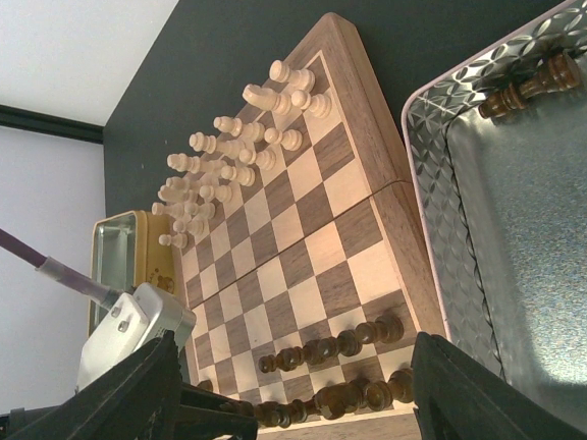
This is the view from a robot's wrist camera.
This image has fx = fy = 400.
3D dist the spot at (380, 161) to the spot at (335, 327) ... 108mm
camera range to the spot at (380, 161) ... 239mm
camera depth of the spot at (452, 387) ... 73mm
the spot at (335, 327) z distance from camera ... 256mm
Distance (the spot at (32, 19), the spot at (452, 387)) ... 725mm
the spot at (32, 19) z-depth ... 571mm
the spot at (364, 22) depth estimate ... 290mm
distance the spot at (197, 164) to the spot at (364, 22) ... 178mm
